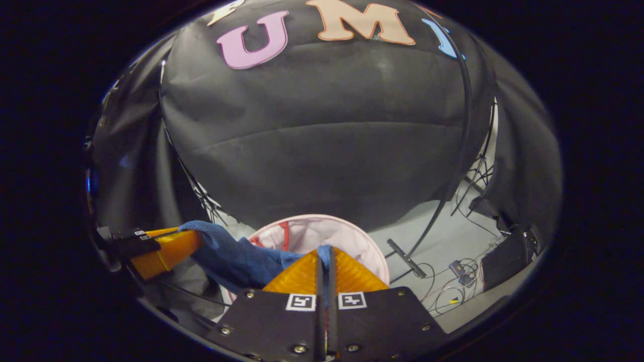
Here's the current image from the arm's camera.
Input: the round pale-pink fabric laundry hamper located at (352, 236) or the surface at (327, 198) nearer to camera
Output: round pale-pink fabric laundry hamper located at (352, 236)
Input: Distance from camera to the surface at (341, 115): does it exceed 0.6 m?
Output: No
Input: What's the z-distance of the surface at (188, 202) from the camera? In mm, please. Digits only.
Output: 564
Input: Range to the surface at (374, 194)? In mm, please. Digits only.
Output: 682
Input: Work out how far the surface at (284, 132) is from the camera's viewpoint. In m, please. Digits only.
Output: 0.503
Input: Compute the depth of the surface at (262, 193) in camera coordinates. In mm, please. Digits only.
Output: 660
